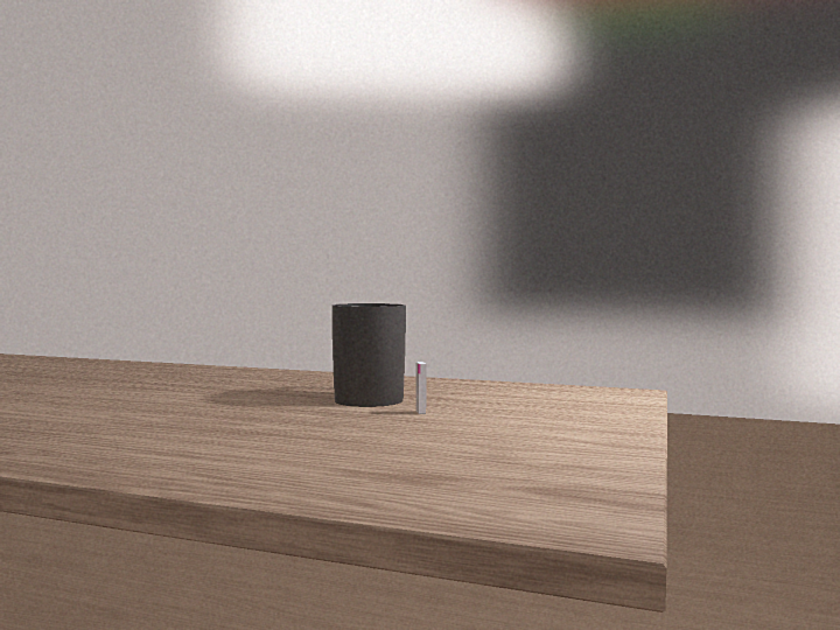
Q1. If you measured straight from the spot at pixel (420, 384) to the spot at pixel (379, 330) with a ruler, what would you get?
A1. 9.3 cm.

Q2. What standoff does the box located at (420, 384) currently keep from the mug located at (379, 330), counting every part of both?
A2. 5.0 cm.

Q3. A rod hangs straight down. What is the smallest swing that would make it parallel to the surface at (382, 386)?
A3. 2°.

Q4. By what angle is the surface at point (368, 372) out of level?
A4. 88°.

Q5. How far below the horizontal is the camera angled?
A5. 3°.

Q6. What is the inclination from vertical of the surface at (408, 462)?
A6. 90°.

